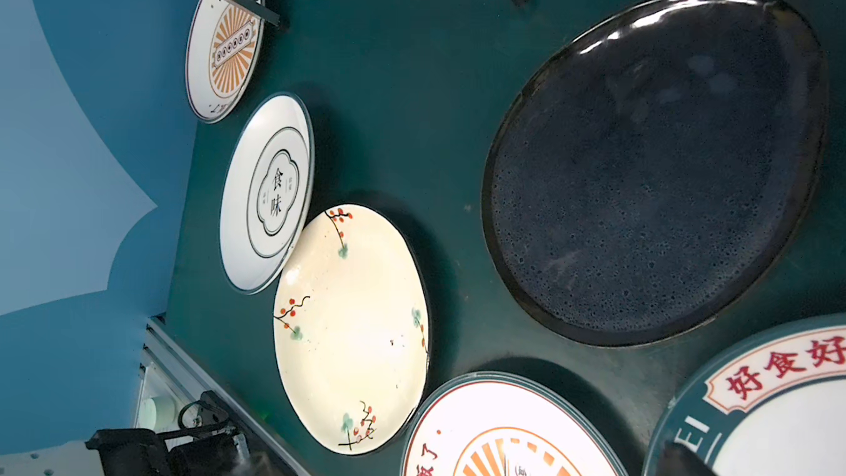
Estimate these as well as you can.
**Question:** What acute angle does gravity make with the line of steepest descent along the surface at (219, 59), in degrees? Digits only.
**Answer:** 88

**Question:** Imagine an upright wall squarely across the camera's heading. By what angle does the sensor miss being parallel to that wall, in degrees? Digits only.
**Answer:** 50

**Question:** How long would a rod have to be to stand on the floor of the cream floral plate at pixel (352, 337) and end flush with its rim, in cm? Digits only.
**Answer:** 1.2

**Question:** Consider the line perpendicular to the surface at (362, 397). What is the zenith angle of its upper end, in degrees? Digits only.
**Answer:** 5

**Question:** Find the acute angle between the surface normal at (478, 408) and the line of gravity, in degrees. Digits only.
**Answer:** 20

